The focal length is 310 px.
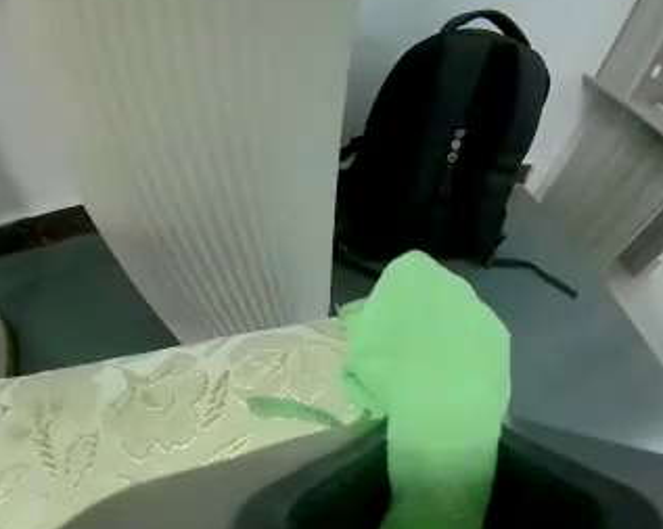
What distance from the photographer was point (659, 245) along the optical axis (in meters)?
0.919

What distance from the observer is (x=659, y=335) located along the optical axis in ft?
2.912

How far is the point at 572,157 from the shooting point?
79.8 cm

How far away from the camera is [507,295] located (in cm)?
65.9

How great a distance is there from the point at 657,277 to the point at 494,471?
188.7 centimetres

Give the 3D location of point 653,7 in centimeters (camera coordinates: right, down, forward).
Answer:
(75.2, -69.5, 38.8)

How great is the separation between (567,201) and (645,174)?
292mm

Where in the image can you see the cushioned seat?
(76, 435)

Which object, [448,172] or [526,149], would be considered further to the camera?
[448,172]

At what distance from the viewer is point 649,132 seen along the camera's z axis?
0.525 m

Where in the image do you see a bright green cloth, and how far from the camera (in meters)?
(431, 362), 0.094 meters

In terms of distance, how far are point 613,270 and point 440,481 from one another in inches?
64.78

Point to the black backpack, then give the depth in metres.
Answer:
[442, 143], 0.472 metres

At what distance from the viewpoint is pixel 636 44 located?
473mm

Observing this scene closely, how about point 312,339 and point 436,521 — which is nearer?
point 436,521

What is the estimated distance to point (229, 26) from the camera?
0.573 feet

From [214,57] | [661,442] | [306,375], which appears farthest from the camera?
[661,442]

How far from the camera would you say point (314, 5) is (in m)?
0.186

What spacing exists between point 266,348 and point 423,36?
67.0 cm

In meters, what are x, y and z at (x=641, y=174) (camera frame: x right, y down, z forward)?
(0.826, -0.263, 0.576)
